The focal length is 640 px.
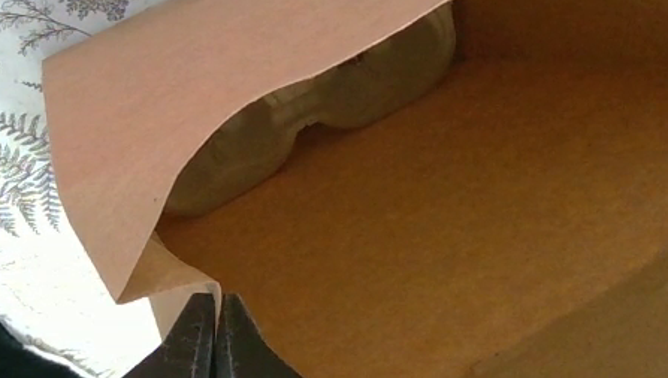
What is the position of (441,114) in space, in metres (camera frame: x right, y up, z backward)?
(0.059, 0.042, -0.381)

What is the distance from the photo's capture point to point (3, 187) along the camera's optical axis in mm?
373

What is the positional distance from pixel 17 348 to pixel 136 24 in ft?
0.729

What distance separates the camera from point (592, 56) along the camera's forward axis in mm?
339

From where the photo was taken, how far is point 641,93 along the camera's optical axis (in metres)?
0.301

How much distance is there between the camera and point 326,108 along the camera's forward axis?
398mm

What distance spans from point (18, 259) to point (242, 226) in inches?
6.29

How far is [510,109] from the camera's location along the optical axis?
13.66 inches

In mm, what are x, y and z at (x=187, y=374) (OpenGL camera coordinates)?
(-21, -27, -89)

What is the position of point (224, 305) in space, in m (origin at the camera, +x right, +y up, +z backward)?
(-0.022, -0.024, -0.128)

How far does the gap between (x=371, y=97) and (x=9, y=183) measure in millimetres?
230

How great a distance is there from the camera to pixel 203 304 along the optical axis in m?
0.128

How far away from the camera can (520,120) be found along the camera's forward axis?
333 mm

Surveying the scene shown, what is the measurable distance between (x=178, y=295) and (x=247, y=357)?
0.042m

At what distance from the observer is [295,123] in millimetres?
394

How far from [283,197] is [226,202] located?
0.139 ft

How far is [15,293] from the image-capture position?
1.292 feet
